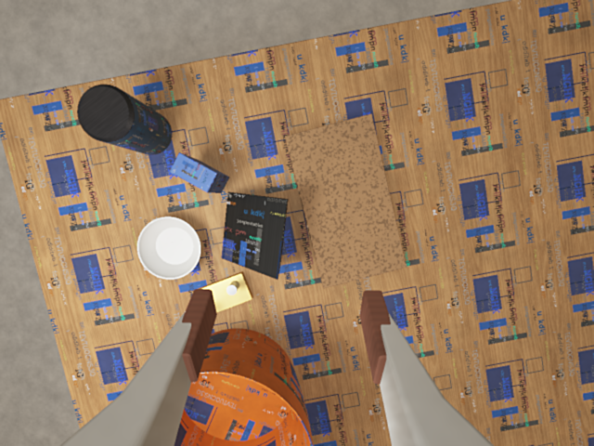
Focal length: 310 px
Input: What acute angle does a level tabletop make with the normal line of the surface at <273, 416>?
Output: 90 deg
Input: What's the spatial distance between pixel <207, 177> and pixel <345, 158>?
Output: 204 mm
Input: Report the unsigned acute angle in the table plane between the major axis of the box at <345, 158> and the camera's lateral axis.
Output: 76 deg
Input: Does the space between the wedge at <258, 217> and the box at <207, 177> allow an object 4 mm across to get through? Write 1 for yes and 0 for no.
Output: 1
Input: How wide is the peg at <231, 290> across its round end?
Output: 15 mm
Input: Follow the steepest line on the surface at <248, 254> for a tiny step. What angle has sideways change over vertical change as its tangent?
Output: 47 deg
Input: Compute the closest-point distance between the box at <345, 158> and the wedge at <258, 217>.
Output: 19 mm
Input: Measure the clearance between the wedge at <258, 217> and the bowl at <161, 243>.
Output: 36 mm
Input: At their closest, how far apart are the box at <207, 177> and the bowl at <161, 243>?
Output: 62 mm
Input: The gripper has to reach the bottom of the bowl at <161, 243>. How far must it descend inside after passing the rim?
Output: 22 mm
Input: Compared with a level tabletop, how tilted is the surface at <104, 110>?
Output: 0 deg
